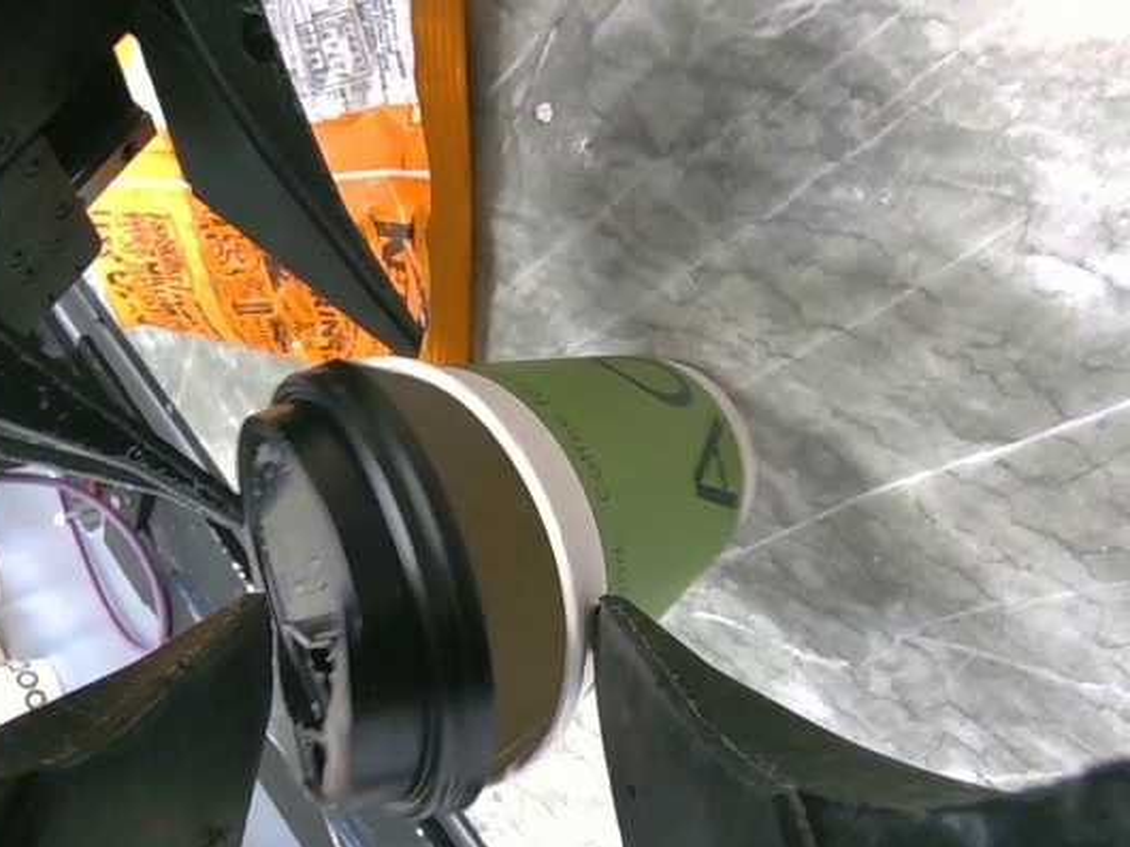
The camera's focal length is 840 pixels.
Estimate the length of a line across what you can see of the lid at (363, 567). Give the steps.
Real size ≈ 8.3 cm
Opposite edges: (325, 365), (411, 814)
Size in pixels = √((411 − 325)² + (814 − 365)²) = 457 px
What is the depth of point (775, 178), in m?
0.203
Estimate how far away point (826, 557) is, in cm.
21.9
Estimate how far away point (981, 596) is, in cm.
19.4
